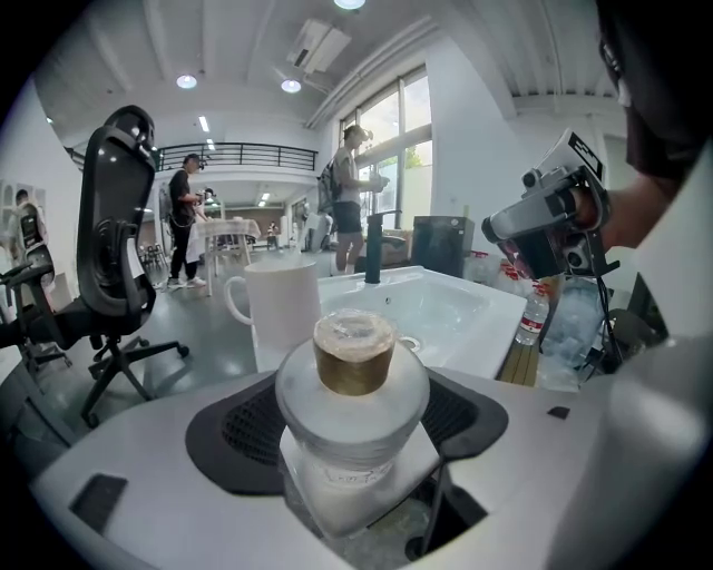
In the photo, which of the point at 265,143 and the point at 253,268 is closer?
the point at 253,268

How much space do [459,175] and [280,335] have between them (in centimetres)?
285.7

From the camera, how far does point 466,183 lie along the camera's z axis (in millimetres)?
1870

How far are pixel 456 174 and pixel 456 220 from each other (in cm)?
115.4

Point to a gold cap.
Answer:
(352,354)

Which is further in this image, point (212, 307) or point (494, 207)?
point (494, 207)

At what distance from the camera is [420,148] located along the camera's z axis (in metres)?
2.509

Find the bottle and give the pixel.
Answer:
(352, 415)

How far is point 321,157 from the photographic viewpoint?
475.3 cm

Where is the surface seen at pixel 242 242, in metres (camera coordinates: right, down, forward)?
(-1.167, -0.456, 1.514)

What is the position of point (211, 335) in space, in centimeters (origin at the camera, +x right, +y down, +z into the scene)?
(-92.0, 31.7, 85.3)

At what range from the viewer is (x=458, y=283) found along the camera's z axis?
49.0cm

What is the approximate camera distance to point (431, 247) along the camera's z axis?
1.748 meters

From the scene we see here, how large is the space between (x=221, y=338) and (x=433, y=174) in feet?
10.603

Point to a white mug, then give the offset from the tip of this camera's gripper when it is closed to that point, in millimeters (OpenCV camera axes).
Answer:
(279, 307), offset (-84, -32, 49)

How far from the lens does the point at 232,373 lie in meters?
0.602

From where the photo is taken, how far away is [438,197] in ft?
7.424

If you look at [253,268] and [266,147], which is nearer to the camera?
[253,268]

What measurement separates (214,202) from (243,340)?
6871mm

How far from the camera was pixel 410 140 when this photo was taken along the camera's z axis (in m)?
2.542
